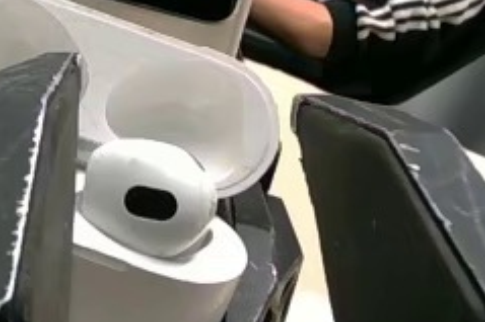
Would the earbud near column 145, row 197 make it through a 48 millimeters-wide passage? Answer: Yes
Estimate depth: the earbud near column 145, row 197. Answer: 119 millimeters
